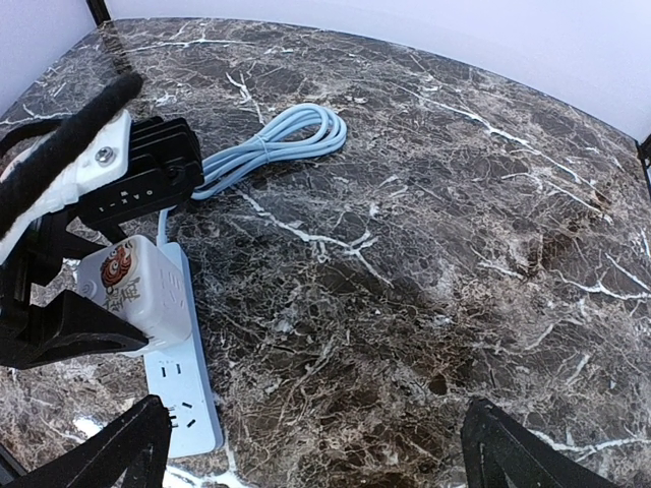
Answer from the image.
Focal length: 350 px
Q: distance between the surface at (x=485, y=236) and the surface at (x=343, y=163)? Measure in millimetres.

Around 163 mm

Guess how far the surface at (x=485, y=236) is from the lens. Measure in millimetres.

Around 313 mm

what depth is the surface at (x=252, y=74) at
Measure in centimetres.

Around 44 cm

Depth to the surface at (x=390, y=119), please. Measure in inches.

Around 15 in

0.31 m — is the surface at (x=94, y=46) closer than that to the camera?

No

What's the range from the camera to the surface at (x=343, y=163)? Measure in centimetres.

Around 36 cm

